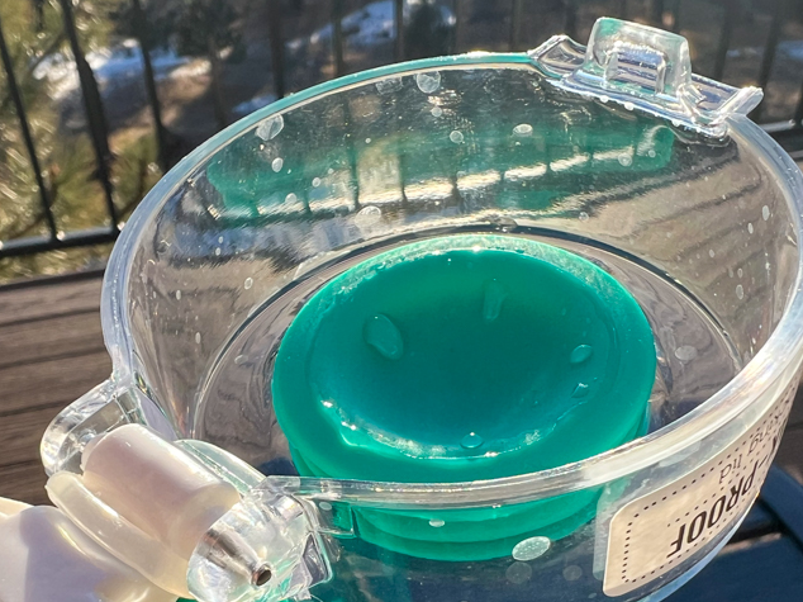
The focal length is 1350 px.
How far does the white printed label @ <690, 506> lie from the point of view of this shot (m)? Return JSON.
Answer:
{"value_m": 0.10}
